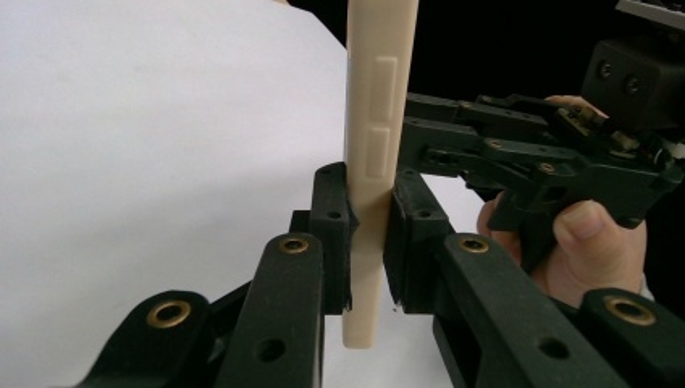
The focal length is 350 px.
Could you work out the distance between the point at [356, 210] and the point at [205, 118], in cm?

I get 23.1 cm.

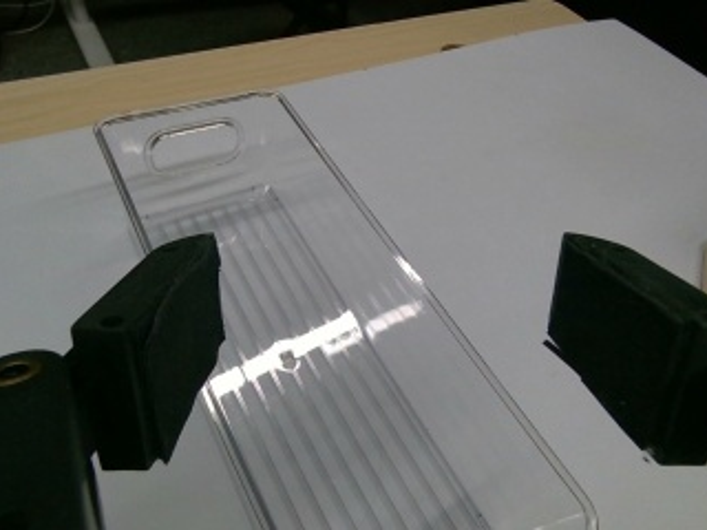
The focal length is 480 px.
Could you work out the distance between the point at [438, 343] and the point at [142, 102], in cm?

I get 29.7 cm.

